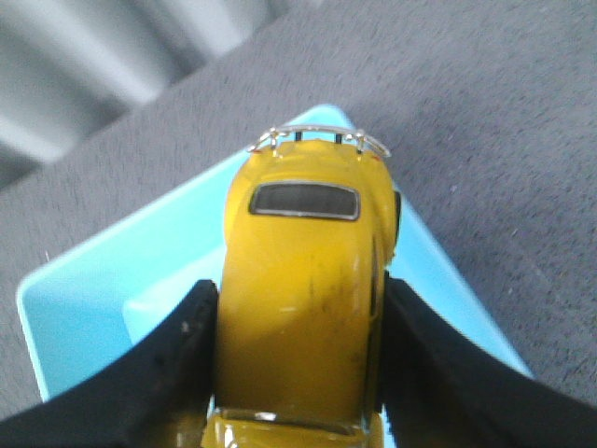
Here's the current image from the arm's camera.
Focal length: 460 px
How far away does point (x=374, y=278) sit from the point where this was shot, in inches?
approx. 3.9 inches
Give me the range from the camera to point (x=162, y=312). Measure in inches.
approx. 14.6 inches
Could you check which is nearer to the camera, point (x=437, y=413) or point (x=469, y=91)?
point (x=437, y=413)
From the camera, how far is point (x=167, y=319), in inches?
approx. 3.6 inches
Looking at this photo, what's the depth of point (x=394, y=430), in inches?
approx. 3.9 inches
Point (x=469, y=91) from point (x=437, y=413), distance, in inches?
approx. 13.9 inches
